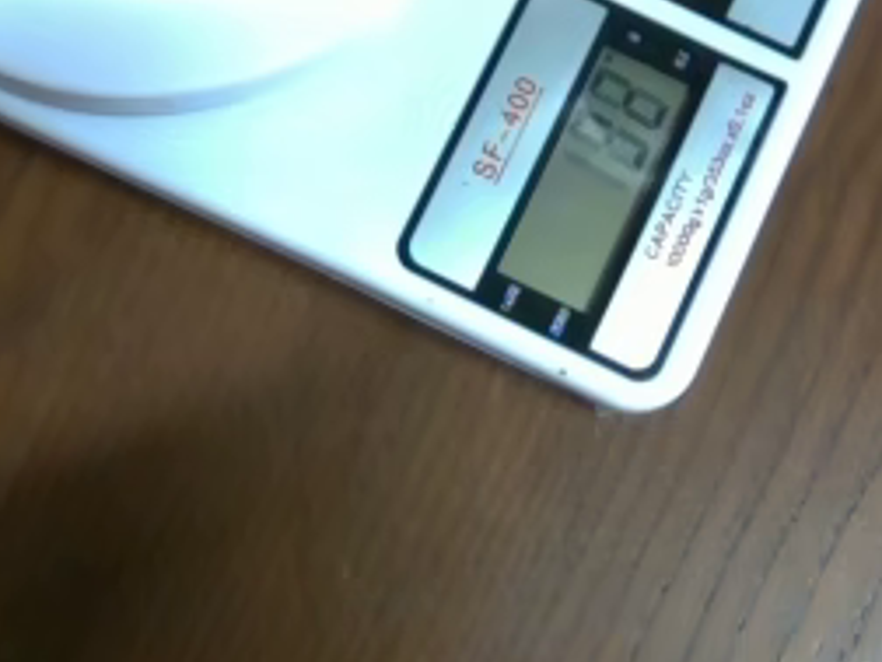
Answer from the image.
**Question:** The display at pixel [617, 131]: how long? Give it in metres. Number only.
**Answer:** 0.050

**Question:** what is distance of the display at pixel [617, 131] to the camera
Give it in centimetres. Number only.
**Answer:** 22.4

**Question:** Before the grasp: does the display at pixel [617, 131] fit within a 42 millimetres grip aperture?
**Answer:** Yep

